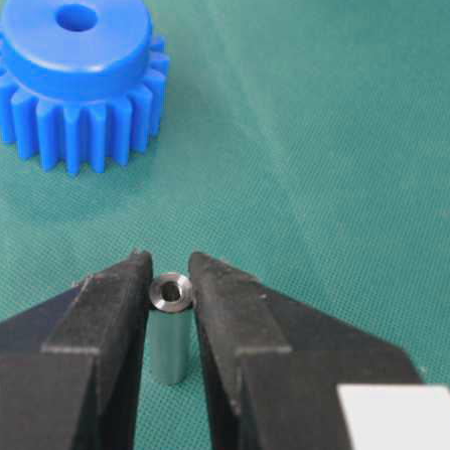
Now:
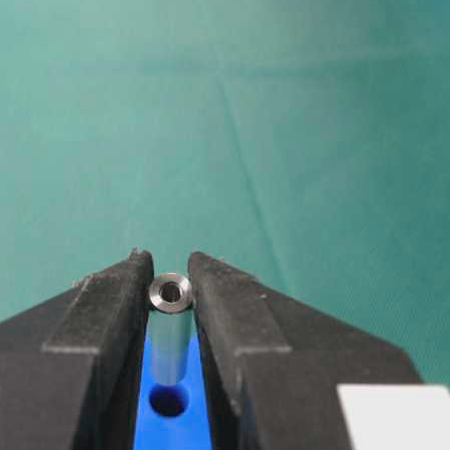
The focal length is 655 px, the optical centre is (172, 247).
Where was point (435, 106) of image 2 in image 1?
out of view
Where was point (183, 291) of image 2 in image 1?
moved
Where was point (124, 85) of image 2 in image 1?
out of view
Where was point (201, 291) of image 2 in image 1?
on the gripper
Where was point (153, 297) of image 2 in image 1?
moved
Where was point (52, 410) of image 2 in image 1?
on the gripper
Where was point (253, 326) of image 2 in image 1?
on the gripper
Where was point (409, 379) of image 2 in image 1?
on the gripper
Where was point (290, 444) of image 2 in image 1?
on the gripper
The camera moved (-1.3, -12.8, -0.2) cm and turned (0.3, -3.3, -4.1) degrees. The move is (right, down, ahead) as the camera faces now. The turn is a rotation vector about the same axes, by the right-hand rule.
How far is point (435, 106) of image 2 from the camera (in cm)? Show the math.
Match in image 1: out of view, so can't triangulate
Depth ~ 36.8 cm
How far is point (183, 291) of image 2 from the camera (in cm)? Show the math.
Match in image 1: it moved, so can't triangulate
Depth ~ 14.5 cm
